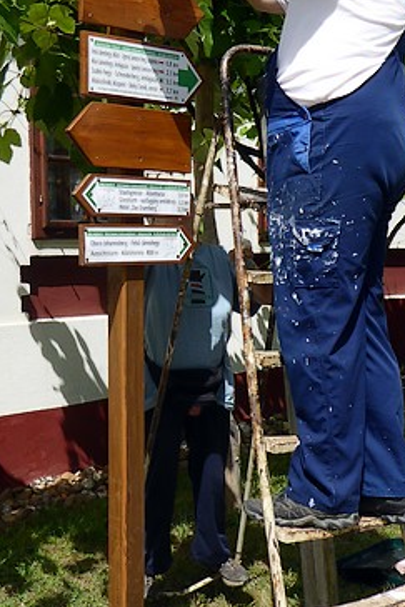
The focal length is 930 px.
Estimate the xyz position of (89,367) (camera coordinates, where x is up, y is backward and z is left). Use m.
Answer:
(-0.49, -7.08, 0.87)

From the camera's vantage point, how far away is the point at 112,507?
3471 mm

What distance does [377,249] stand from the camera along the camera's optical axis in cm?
324

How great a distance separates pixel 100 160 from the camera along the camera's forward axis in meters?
3.28

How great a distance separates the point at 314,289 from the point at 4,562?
2.93 meters

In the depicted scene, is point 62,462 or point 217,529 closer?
point 217,529

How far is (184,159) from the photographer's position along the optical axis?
11.7 feet

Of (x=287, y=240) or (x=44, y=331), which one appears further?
(x=44, y=331)

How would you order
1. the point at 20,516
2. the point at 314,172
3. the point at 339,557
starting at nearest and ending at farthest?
1. the point at 314,172
2. the point at 339,557
3. the point at 20,516

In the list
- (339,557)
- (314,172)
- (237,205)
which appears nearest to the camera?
(314,172)

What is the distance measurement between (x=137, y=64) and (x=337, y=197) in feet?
3.03

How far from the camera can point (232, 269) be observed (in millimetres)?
4668

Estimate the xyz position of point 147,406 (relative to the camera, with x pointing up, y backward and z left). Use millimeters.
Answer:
(-490, -4456, 265)

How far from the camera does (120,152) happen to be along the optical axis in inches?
132

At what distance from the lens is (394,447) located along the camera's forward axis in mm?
3244

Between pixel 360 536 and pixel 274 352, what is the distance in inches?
74.2

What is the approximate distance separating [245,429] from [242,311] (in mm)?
4652

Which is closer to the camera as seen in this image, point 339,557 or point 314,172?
point 314,172

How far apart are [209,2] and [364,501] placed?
2197 mm

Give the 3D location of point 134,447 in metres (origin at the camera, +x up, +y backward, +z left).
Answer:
(-0.53, -3.45, 0.25)

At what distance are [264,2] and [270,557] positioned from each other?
2.01 m

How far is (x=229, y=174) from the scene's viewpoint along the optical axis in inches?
149

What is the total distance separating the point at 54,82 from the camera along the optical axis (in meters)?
3.92
